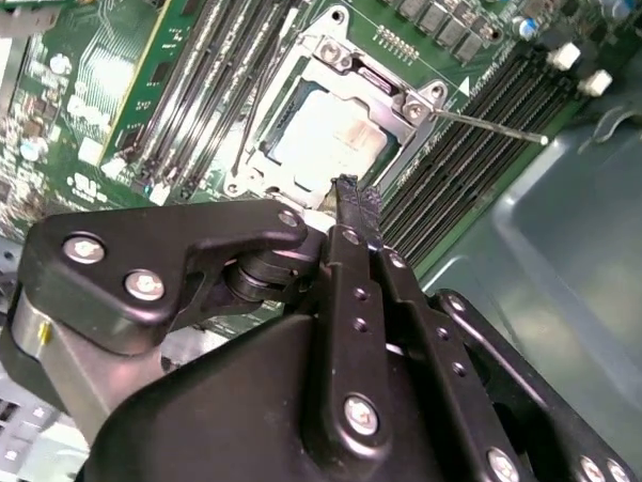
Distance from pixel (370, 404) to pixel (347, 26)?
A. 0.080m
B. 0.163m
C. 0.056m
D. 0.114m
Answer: B. 0.163m
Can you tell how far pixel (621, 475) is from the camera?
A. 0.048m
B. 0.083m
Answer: B. 0.083m
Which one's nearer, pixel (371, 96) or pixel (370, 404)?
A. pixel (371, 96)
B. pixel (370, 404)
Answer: B. pixel (370, 404)
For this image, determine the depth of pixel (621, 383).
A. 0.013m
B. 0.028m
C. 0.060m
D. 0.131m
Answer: D. 0.131m
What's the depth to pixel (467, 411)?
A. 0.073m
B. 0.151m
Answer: A. 0.073m
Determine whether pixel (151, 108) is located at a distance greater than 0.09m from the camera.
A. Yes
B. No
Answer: A. Yes
